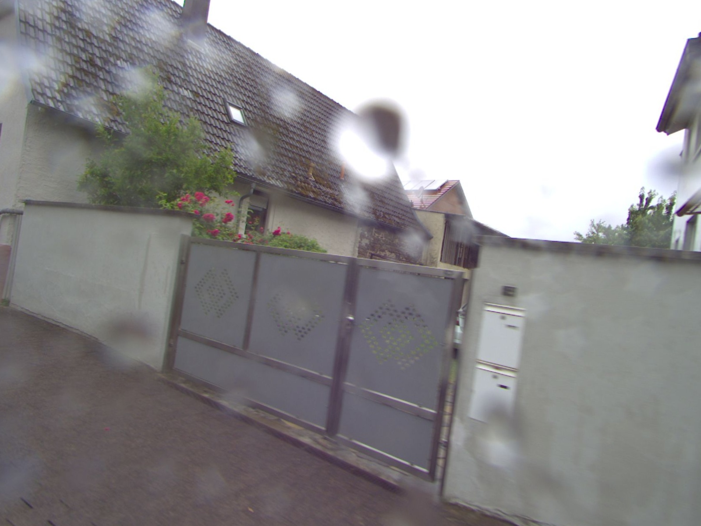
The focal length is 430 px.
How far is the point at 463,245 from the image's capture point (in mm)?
19041

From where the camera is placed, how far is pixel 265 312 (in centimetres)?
437

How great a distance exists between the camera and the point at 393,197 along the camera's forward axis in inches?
707

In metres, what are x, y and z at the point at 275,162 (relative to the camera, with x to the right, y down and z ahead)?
(-2.16, -2.81, 12.77)

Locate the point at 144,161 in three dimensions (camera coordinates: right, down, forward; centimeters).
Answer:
(-351, -166, 762)

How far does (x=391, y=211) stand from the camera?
55.7 feet

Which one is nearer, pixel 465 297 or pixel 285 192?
pixel 285 192

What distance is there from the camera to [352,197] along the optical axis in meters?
15.2

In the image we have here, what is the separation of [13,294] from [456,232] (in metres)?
15.0

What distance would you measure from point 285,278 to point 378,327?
1157 millimetres

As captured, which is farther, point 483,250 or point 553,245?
point 483,250

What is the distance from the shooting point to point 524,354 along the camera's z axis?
2821 mm

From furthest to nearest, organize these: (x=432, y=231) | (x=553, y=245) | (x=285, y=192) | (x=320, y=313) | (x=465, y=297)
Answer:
1. (x=465, y=297)
2. (x=432, y=231)
3. (x=285, y=192)
4. (x=320, y=313)
5. (x=553, y=245)

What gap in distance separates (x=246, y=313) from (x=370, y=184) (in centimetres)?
1305

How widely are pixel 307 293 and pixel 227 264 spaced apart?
1257 millimetres

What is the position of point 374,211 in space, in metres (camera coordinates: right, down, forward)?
(0.89, -1.76, 15.59)

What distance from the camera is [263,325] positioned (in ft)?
14.2

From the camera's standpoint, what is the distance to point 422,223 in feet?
59.8

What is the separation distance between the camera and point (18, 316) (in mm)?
7185

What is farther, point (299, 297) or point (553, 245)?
point (299, 297)

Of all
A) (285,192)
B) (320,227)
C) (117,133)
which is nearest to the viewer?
(117,133)

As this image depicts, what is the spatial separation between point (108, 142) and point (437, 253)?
12.4 meters

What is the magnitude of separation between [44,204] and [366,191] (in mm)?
10794
